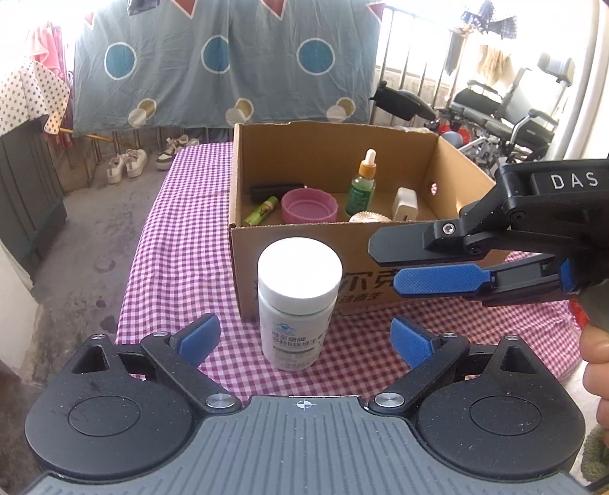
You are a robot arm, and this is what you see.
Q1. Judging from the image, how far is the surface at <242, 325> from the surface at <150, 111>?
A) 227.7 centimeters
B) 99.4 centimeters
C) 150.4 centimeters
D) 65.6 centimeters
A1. C

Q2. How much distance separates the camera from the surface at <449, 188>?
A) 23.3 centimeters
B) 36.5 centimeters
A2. B

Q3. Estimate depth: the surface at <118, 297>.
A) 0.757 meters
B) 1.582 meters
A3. A

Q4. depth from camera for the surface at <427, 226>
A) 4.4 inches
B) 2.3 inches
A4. A

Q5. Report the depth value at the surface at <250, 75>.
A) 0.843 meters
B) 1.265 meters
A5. B

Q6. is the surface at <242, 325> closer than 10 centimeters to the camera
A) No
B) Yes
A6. A

